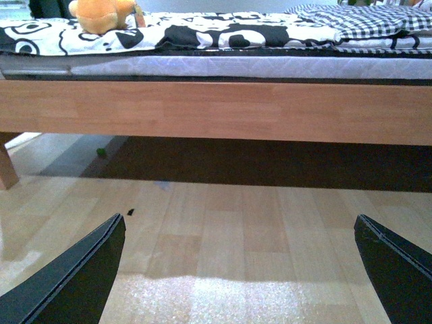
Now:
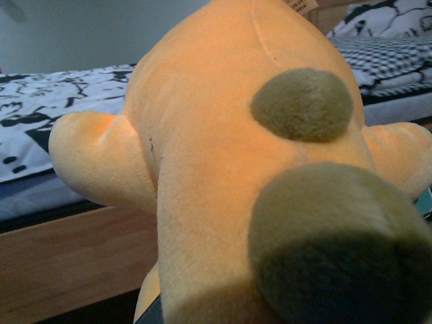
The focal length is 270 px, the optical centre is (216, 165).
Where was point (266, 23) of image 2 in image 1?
out of view
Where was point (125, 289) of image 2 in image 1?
on the gripper
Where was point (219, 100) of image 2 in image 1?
out of view
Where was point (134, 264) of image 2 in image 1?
on the gripper
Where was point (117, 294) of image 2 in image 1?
on the gripper
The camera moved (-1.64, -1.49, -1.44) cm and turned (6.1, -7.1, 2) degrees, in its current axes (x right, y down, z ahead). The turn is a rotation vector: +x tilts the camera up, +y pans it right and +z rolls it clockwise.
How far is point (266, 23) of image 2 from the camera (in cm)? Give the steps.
Match in image 1: out of view, so can't triangulate
Depth ~ 10.8 cm
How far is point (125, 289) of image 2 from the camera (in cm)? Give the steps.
Match in image 1: it moves with the camera, so can't triangulate
Depth ~ 7.2 cm
